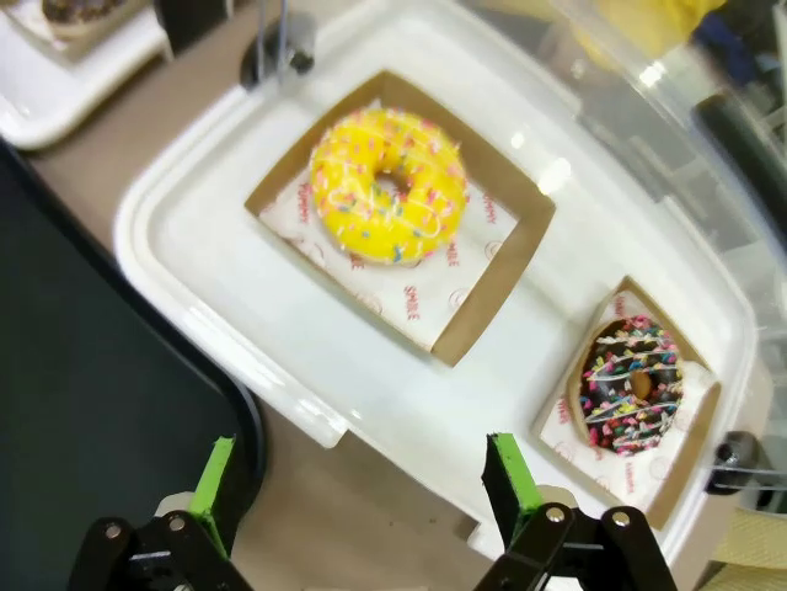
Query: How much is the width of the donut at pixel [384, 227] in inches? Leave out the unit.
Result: 3.5
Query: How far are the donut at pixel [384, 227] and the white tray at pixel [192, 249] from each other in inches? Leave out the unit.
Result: 4.4
